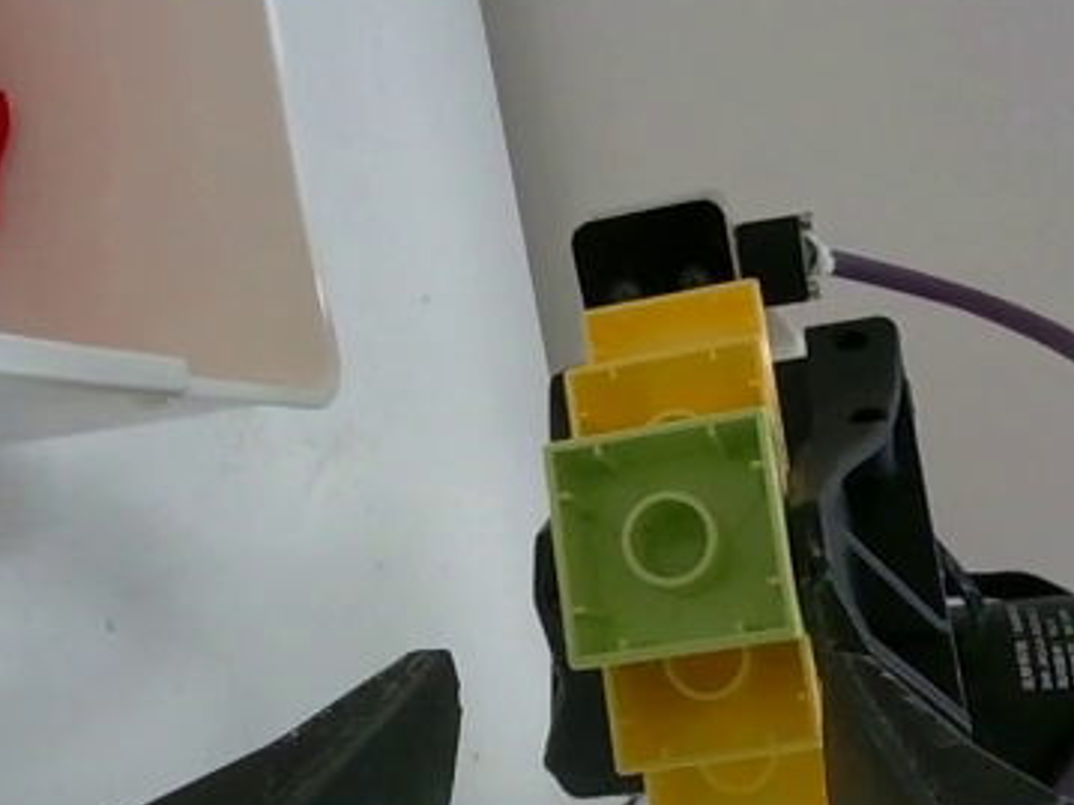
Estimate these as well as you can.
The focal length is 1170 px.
which direction does the yellow brick at pixel x=749, y=803 have to move sideways to be centered in the pic?
1. left
2. right
1
Based on the image, is the green brick at pixel x=671, y=516 less than 1.4 cm across?
1. No
2. Yes
1
To get to the green brick at pixel x=671, y=516, what vertical direction in the photo does the yellow brick at pixel x=749, y=803 need to move in?
1. down
2. up
2
